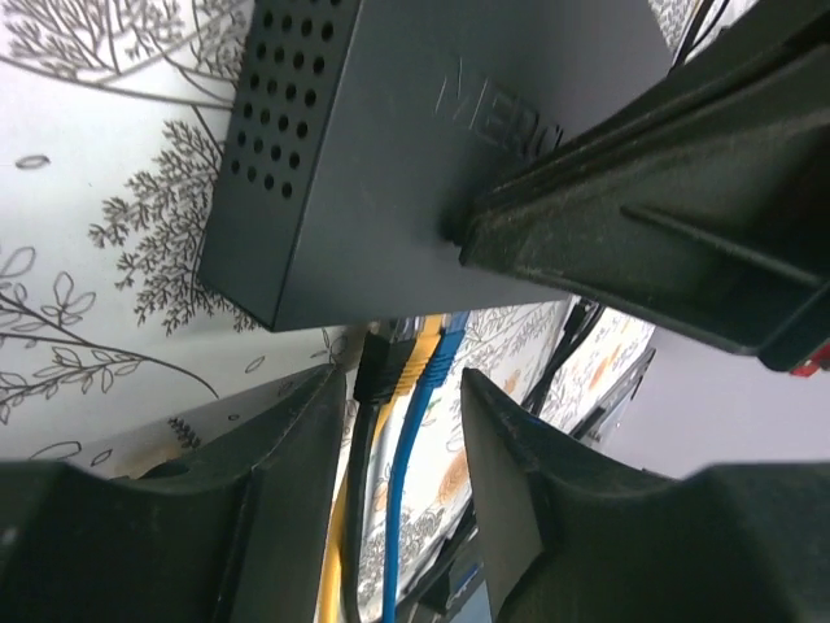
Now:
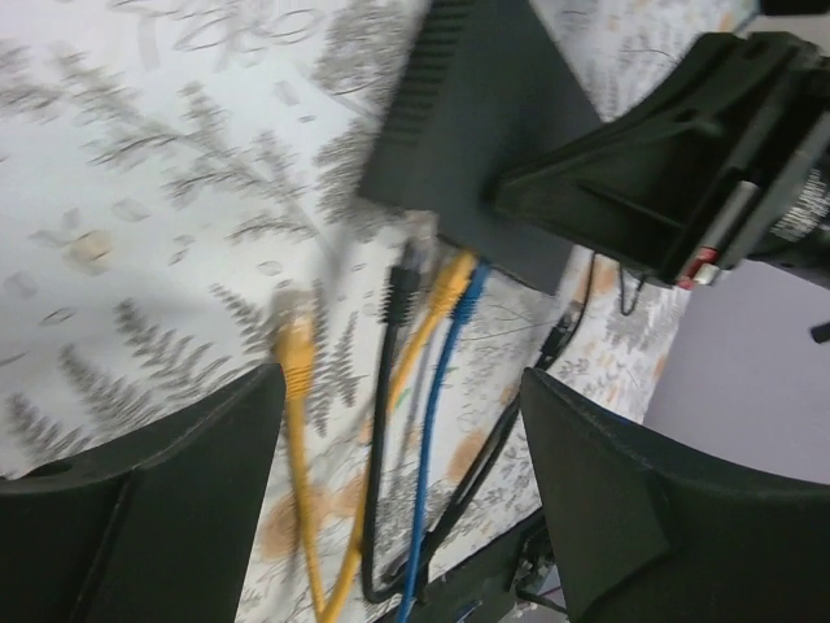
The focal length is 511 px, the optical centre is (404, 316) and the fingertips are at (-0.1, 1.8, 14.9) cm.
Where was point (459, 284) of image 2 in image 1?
[427, 345]
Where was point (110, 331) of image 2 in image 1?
out of view
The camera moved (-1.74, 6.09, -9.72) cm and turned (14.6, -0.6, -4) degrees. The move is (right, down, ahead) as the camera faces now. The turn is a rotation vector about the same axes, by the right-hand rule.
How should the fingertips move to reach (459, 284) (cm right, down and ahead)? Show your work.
Same point in image 1: (427, 345)
Lens distortion: small
With the camera's turn undone = (427, 345) rotated by (-14.6, 0.6, 4) degrees = (427, 482)
Shift in y = 482 − 284 = 198 px
Pixels from centre = 482 − 316 = 166 px
Depth = (focal length × move down − pixels from centre × move ahead) ÷ shift = (511 × 6.09 − 166 × (-9.72)) ÷ 198 = (3111.99 − (-1613.52)) ÷ 198 = 4725.51 ÷ 198 = 23.9 cm
Right of the camera = (x − centre x) × depth ÷ focal length = (459 − 404) × 23.9 ÷ 511 = 2.6 cm
Down from the camera = (y − centre y) × depth ÷ focal length = (284 − 316) × 23.9 ÷ 511 = -1.5 cm
Offset = (right, down, depth) − fingertips = (2.6, -1.5, 23.9) − (-0.1, 1.8, 14.9) = (2.7, -3.3, 9.0) cm
Is that point where the fingertips would close? no
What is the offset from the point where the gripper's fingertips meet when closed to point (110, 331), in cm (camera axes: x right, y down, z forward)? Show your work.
Same point in image 1: out of view, so can't triangulate
Depth by eye ≈ 15.0 cm
Right of the camera = (x − centre x) × depth ÷ focal length = (110 − 404) × 15.0 ÷ 511 = -8.6 cm
Down from the camera = (y − centre y) × depth ÷ focal length = (331 − 316) × 15.0 ÷ 511 = 0.4 cm
Offset = (right, down, depth) − fingertips = (-8.6, 0.4, 15.0) − (-0.1, 1.8, 14.9) = (-8.5, -1.4, 0.1) cm
Is that point where the fingertips would close? no
